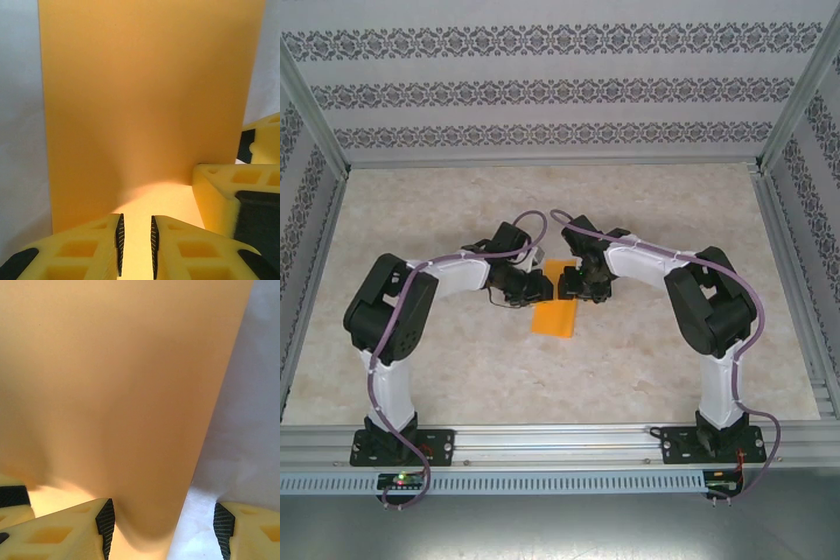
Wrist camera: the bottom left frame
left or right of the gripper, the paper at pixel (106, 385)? Left
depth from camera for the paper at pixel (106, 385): 84 millimetres
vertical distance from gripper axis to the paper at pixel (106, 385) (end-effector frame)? Up: 48 millimetres
